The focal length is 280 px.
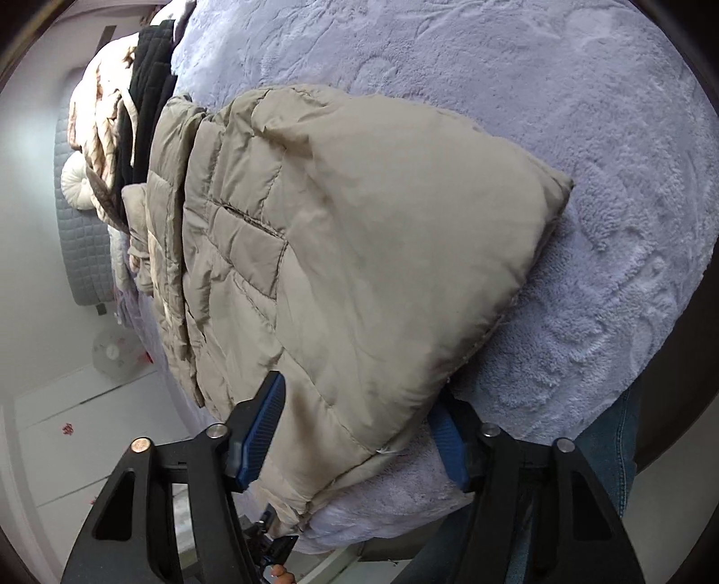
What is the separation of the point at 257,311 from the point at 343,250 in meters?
0.087

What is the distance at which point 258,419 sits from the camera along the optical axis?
7.9cm

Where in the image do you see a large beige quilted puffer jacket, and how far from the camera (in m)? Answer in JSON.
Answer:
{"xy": [360, 252], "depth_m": 0.077}

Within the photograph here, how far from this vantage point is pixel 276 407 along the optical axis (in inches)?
3.85

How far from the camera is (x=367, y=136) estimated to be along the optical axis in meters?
0.068

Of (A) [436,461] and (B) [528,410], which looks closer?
(B) [528,410]

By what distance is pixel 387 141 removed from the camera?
0.065 metres

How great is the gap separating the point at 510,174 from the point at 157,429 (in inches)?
96.15

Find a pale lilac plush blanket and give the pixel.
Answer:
[562,112]

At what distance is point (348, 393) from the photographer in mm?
96

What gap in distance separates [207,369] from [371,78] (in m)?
0.321

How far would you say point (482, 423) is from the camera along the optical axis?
72 mm

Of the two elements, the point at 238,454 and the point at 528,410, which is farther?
the point at 528,410

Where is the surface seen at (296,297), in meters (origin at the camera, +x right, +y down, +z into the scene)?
(-0.023, -0.003, 0.116)

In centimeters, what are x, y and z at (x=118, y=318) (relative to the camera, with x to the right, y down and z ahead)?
(-163.0, 9.8, 140.3)

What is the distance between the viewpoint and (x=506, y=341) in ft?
0.304

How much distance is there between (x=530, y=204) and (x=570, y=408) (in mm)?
83

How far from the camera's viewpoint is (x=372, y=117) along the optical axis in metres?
0.069

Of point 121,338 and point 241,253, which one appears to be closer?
point 241,253
